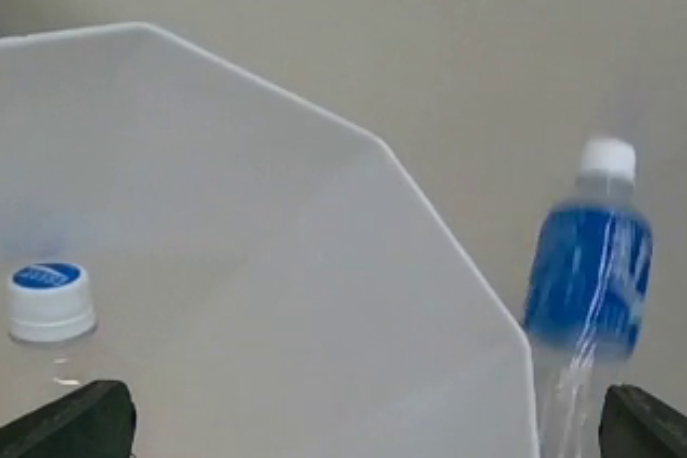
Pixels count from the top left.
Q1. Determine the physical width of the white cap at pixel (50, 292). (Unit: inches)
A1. 1.1 in

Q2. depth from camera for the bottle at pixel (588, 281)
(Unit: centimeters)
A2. 45.8 cm

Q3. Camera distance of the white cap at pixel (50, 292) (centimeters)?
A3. 31.4 cm

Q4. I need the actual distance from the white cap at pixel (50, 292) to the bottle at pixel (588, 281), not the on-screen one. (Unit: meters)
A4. 0.274 m

